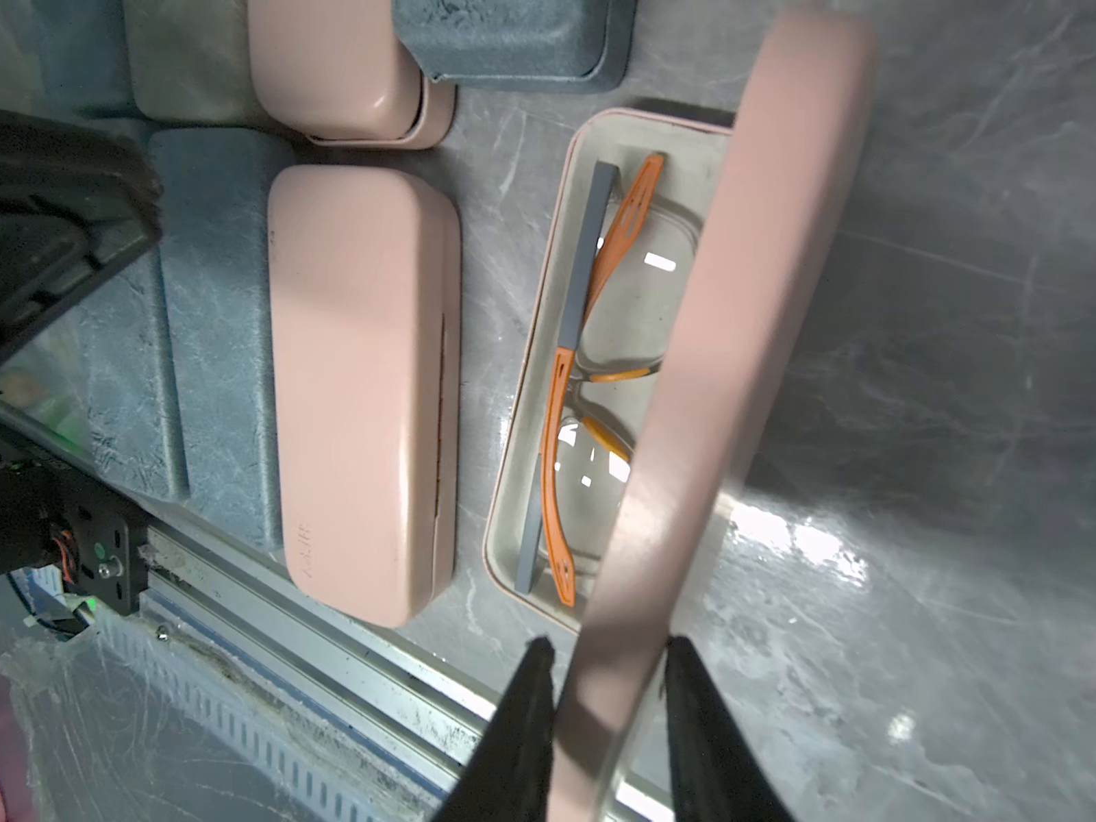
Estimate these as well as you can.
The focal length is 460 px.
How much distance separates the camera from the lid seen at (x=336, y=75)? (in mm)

152 mm

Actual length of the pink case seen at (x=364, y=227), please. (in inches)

6.4 in

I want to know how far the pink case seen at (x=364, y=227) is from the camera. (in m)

0.158 m

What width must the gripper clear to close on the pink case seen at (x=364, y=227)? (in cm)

7.4 cm

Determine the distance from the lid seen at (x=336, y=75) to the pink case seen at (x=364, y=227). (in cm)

4.5 cm

